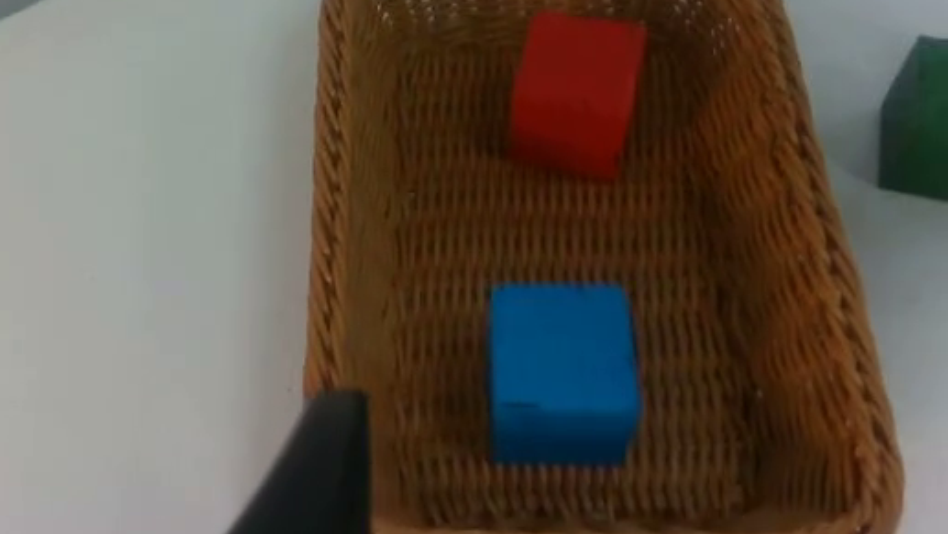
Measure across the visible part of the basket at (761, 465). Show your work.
True span: about 19.4 cm
Edges: (314, 243), (846, 243)
Apparent span = 846 - 314 = 532 px
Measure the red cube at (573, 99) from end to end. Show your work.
True span: about 6.5 cm
Edges: (560, 169), (588, 19)
Apparent span = sqrt((588 - 560)^2 + (169 - 19)^2) = 153 px
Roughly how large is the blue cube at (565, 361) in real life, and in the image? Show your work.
True span: about 6.6 cm
Edges: (565, 287), (565, 465)
Apparent span = 465 - 287 = 178 px
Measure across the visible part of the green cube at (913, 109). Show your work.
True span: about 6.2 cm
Edges: (913, 48), (913, 193)
Apparent span = 193 - 48 = 145 px
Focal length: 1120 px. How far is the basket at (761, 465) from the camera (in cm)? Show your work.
Distance from the camera = focal length * true span / apparent span = 1120 * 19.4 / 532 = 40.8 cm
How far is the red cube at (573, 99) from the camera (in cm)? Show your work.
Distance from the camera = focal length * true span / apparent span = 1120 * 6.5 / 153 = 47.6 cm
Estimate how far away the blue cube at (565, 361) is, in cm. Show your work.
Distance from the camera = focal length * true span / apparent span = 1120 * 6.6 / 178 = 41.5 cm
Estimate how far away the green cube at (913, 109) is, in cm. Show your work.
Distance from the camera = focal length * true span / apparent span = 1120 * 6.2 / 145 = 47.9 cm
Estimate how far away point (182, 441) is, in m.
0.446
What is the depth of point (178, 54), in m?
0.559
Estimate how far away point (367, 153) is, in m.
0.467
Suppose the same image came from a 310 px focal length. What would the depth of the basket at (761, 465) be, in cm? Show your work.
Distance from the camera = focal length * true span / apparent span = 310 * 19.4 / 532 = 11.3 cm
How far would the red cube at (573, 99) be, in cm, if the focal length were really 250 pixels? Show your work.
Distance from the camera = focal length * true span / apparent span = 250 * 6.5 / 153 = 10.6 cm
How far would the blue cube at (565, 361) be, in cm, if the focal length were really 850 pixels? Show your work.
Distance from the camera = focal length * true span / apparent span = 850 * 6.6 / 178 = 31.5 cm
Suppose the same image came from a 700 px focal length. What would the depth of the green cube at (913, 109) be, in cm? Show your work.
Distance from the camera = focal length * true span / apparent span = 700 * 6.2 / 145 = 29.9 cm
